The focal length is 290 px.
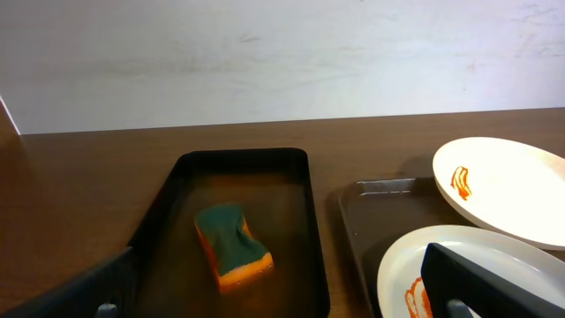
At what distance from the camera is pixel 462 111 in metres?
0.64

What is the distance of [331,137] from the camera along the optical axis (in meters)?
0.55

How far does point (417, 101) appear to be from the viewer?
0.62 m

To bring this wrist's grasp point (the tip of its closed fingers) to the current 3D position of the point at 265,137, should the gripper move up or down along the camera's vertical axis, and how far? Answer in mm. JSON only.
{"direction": "up", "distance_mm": 78}

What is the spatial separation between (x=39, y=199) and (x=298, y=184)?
0.38 metres

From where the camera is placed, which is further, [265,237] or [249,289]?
[265,237]

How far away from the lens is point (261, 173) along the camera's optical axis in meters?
0.45

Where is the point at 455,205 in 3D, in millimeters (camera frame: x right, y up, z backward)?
(202, -54, -336)

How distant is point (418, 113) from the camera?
632mm

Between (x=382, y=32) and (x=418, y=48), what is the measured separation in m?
0.08

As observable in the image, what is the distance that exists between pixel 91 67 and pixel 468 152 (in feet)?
2.24

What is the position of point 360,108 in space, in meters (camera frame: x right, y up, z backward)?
(0.166, 0.112, -0.620)

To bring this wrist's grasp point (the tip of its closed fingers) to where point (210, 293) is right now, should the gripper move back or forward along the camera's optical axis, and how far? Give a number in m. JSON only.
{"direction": "forward", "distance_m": 0.176}

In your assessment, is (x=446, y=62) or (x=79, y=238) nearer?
(x=79, y=238)

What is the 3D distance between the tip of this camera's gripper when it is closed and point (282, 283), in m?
0.20

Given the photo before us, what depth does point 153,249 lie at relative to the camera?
31.9cm

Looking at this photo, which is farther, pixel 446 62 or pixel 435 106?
pixel 435 106

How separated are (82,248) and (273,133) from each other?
0.36 metres

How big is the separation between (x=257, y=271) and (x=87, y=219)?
25.1 cm

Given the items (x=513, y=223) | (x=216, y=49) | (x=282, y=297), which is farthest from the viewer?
(x=216, y=49)

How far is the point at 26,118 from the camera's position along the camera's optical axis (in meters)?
0.61

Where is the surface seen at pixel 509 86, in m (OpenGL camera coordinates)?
(0.485, 0.158, -0.607)

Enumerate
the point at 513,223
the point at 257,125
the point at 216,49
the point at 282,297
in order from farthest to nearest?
the point at 257,125 > the point at 216,49 > the point at 513,223 > the point at 282,297

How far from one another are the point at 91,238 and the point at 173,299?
155 millimetres

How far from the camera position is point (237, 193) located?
0.41 metres

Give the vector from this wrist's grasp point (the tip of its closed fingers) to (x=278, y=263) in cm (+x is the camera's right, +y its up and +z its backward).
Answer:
(-0.4, -7.5, -20.4)

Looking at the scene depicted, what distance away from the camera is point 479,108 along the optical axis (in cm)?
63.1
